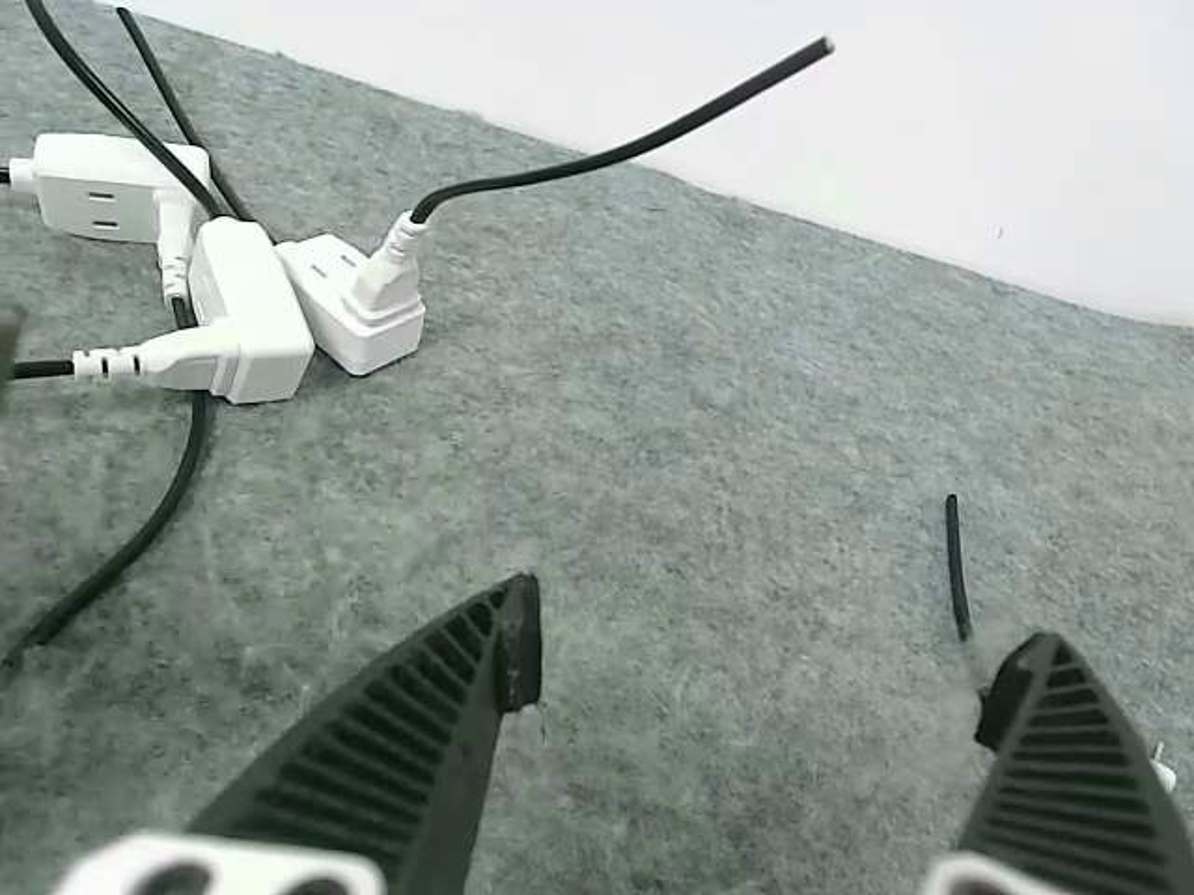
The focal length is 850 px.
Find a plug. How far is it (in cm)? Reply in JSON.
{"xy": [97, 185], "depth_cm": 25.3}
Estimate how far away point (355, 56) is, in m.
0.392
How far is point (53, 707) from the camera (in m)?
0.184
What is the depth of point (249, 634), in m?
0.204
